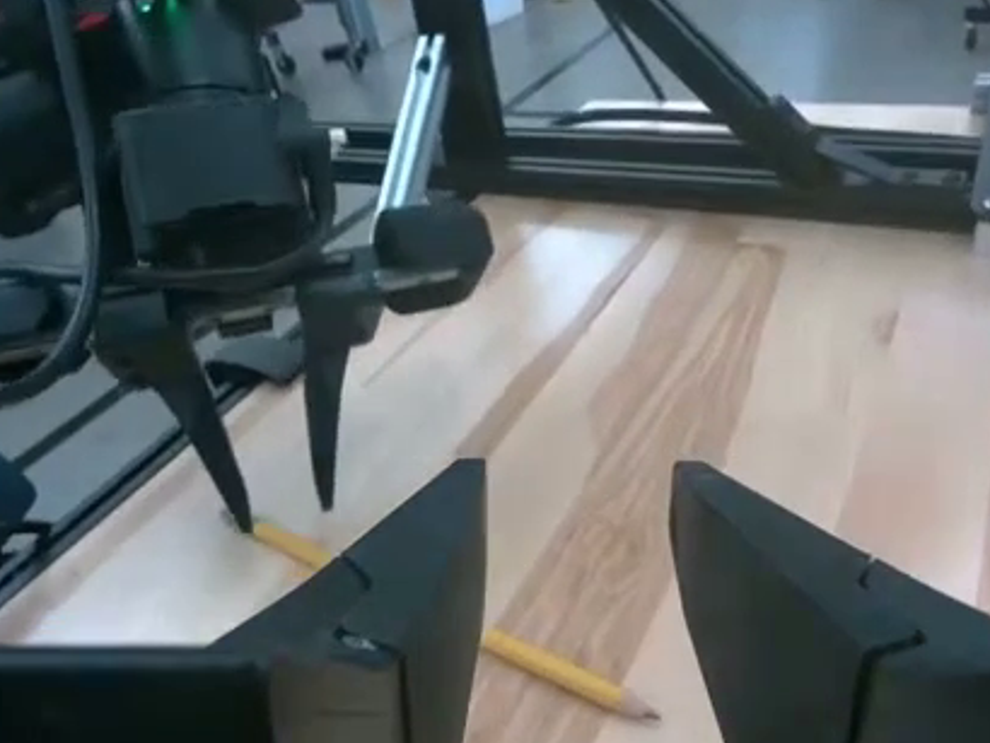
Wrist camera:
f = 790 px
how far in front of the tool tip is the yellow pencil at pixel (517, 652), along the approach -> 100 millimeters.
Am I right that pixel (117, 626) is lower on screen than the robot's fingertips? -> Yes.
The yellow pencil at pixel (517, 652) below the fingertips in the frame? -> Yes.
